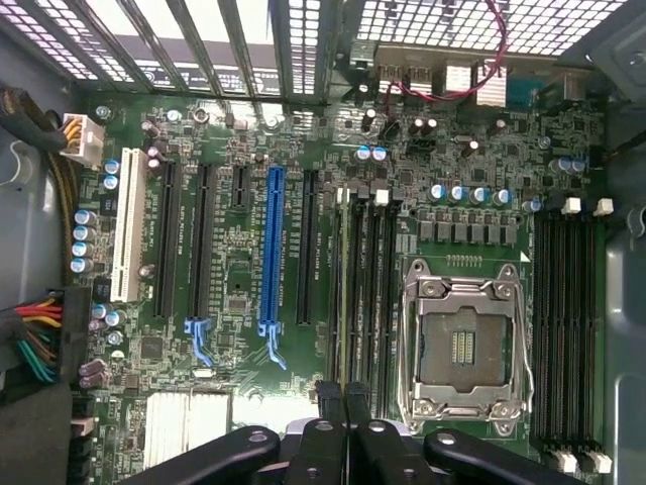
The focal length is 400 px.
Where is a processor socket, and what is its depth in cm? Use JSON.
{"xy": [462, 359], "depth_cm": 23.5}
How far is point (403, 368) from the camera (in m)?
0.234
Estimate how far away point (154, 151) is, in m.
0.225
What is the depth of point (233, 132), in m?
0.239
